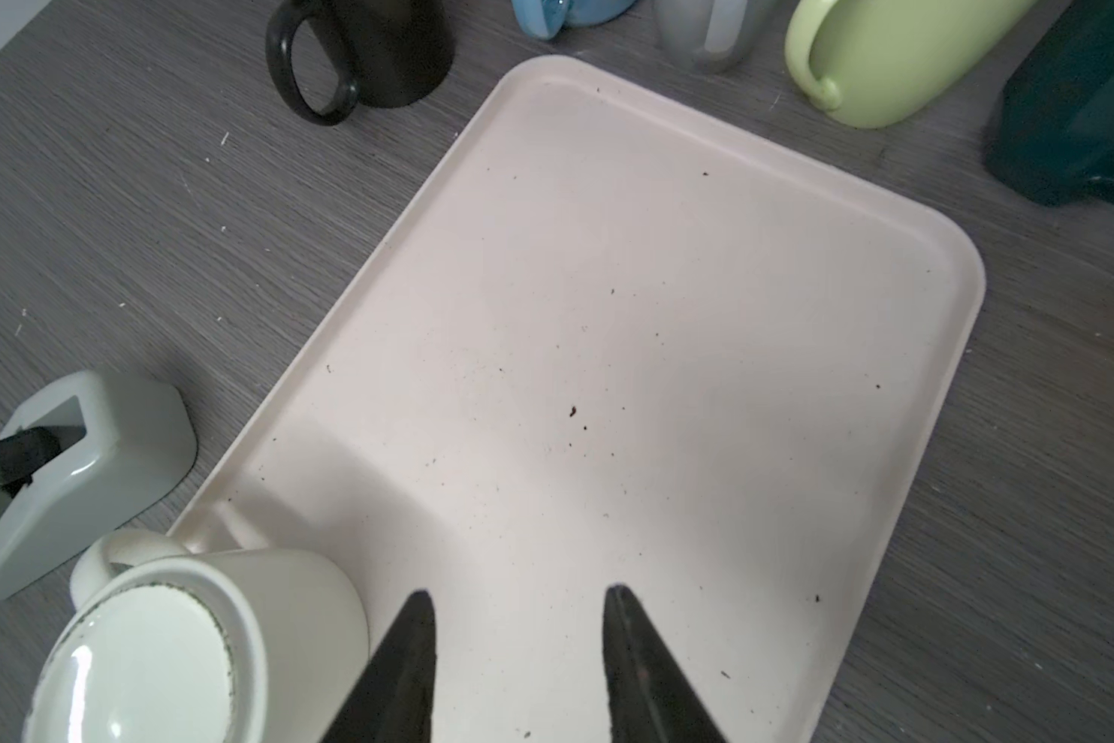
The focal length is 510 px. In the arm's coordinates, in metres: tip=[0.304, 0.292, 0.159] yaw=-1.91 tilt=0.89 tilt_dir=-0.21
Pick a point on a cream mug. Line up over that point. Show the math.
Cream mug: at (168, 653)
Spot straight below the gripper: (582, 579)
Gap right in the image: about -0.123 m
Gap up in the image: about -0.018 m
Image right, in the arm's axes = (cos(yaw), sin(yaw)) = (cos(-1.91), sin(-1.91)) = (-0.333, -0.943)
Image up, in the arm's axes = (-sin(yaw), cos(yaw)) = (0.943, -0.333)
Move = gap right * image right + gap up * image up = -0.123 * (-0.333, -0.943) + (-0.018) * (0.943, -0.333) = (0.024, 0.122) m
Target = tip + move = (0.304, 0.292) + (0.024, 0.122) = (0.328, 0.414) m
Distance to move = sqrt(0.024^2 + 0.122^2) = 0.124 m
Lined up before the move (within 0.02 m)? 0.124 >= 0.02, so no
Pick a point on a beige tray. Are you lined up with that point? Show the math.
Beige tray: at (611, 255)
Spot straight below the gripper: (582, 579)
Gap right in the image: about 0.022 m
Gap up in the image: about 0.149 m
Image right, in the arm's axes = (cos(yaw), sin(yaw)) = (cos(-1.91), sin(-1.91)) = (-0.333, -0.943)
Image up, in the arm's axes = (-sin(yaw), cos(yaw)) = (0.943, -0.333)
Move = gap right * image right + gap up * image up = 0.022 * (-0.333, -0.943) + 0.149 * (0.943, -0.333) = (0.133, -0.070) m
Target = tip + move = (0.304, 0.292) + (0.133, -0.070) = (0.437, 0.222) m
Distance to move = sqrt(0.133^2 + (-0.070)^2) = 0.150 m
Lined up (within 0.02 m)? 0.150 >= 0.02, so no
